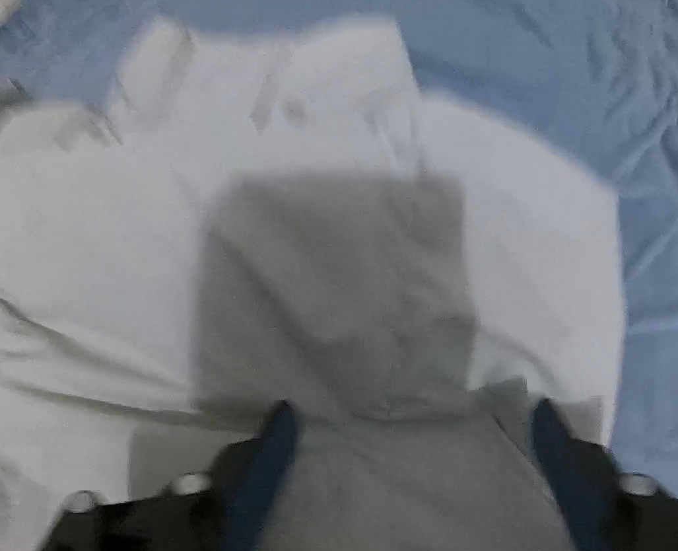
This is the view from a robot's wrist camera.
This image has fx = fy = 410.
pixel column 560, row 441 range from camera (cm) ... 8
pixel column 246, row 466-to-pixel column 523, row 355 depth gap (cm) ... 4
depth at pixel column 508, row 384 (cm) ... 12
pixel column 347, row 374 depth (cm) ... 12
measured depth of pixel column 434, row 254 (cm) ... 14
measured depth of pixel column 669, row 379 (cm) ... 14
